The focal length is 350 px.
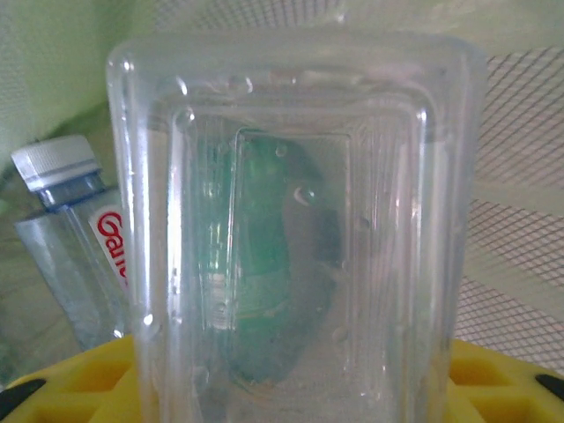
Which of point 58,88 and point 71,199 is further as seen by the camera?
point 58,88

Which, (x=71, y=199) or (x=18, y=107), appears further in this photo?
(x=18, y=107)

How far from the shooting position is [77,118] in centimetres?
19.1

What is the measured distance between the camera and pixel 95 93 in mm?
194

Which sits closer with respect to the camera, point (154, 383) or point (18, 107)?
point (154, 383)

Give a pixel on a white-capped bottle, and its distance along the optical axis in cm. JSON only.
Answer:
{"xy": [80, 248], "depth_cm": 15.9}

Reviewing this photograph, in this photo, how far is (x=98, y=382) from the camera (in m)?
0.061

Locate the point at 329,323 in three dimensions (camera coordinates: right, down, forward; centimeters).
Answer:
(1.0, 2.4, 7.4)

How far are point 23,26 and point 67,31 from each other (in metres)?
0.019

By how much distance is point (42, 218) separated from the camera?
15.4cm

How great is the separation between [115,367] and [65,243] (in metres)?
0.116

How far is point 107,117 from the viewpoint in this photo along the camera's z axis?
198 millimetres

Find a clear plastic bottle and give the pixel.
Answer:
[291, 221]

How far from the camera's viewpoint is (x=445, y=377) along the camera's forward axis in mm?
62

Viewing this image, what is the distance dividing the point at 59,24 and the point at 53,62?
0.020m

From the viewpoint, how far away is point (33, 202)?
18.4 cm

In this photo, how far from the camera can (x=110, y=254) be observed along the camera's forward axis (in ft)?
0.536

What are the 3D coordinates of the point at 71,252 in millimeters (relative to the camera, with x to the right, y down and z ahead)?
(-97, 19, 159)

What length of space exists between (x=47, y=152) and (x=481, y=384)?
178mm
